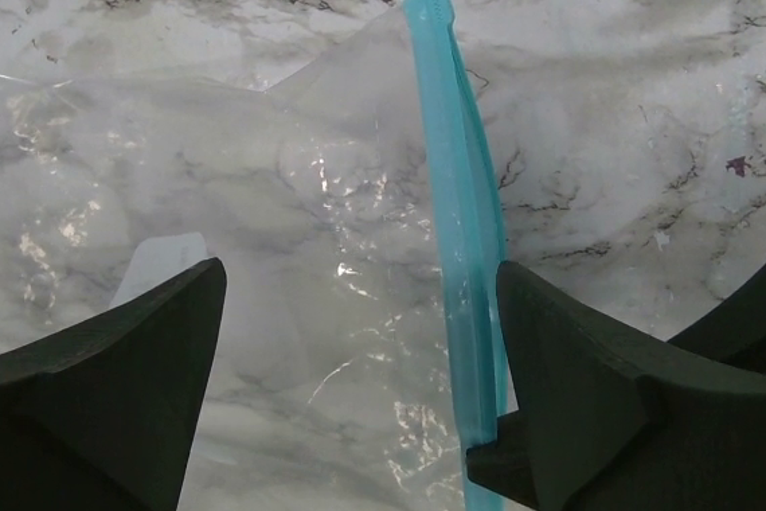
Prompt: How far is the zip-top bag near (218, 186) in front of your fingers, counting only the direction they point?
a) 2 cm b) 4 cm c) 6 cm d) 10 cm
Response: d)

Prompt: How far do I shift left or right to line up with the zip-top bag near (218, 186)?
a) right 8 cm b) left 8 cm
Response: b)

